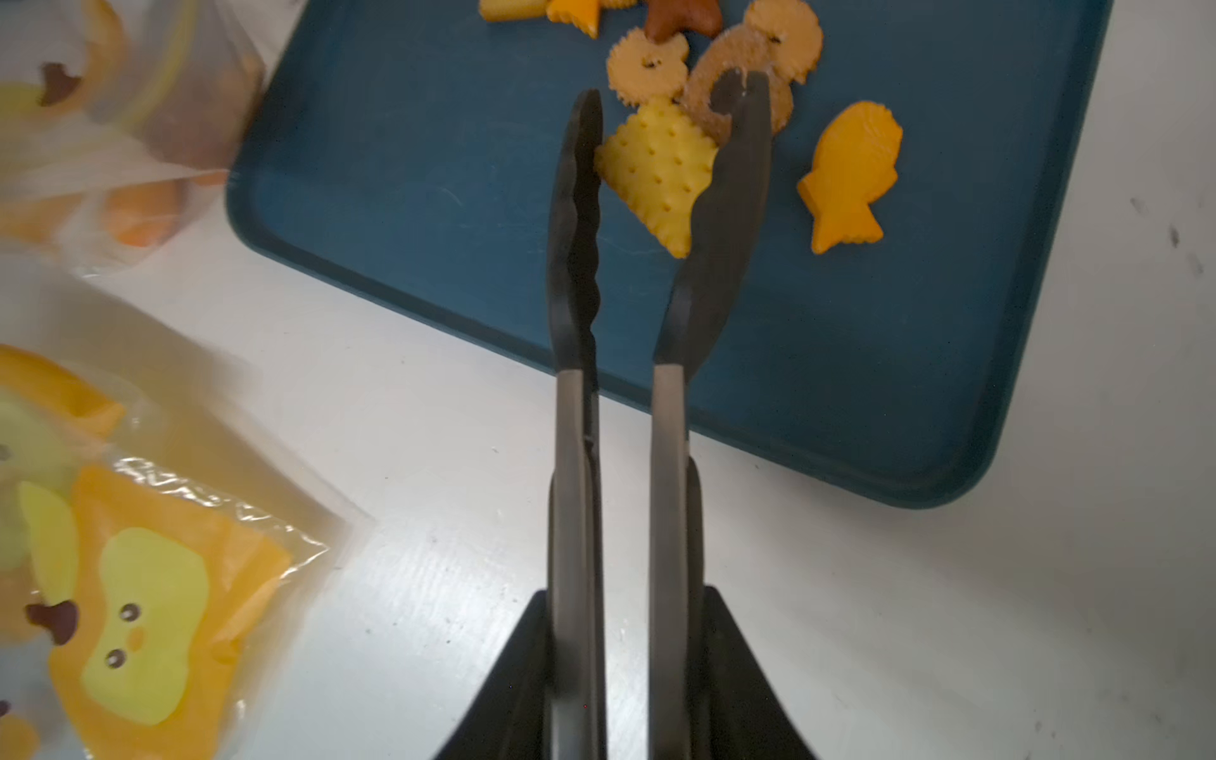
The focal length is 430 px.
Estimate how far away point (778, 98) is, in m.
0.198
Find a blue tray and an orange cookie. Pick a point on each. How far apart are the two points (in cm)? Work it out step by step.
Blue tray: pixel (390, 185), depth ≈ 21.9 cm
Orange cookie: pixel (648, 72), depth ≈ 20.8 cm
Offset across the image ≈ 14.0 cm
Depth offset = 21.9 − 20.8 = 1.1 cm
Total distance = √(offset across the image² + depth offset²) = √(14.0² + 1.1²) = 14.0 cm
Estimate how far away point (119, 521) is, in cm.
18.5
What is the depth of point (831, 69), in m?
0.210
